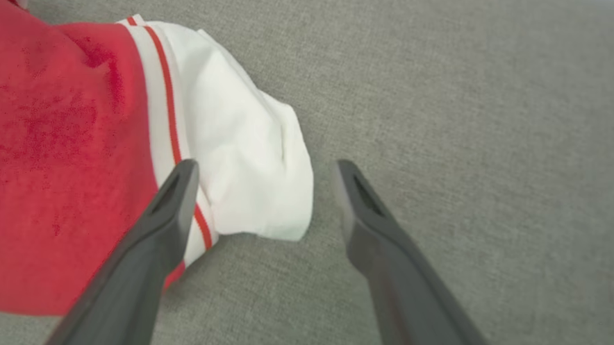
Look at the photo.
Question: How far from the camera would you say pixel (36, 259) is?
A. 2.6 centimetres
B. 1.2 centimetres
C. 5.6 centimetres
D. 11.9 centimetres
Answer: D

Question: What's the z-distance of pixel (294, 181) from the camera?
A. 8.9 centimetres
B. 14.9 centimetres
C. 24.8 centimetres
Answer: B

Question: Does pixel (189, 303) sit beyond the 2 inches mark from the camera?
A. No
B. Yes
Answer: B

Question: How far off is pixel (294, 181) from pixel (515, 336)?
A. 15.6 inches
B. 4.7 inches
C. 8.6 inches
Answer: B

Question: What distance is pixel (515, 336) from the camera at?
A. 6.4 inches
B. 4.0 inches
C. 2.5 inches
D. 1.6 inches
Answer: A

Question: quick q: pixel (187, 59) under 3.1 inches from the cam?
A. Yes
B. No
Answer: B

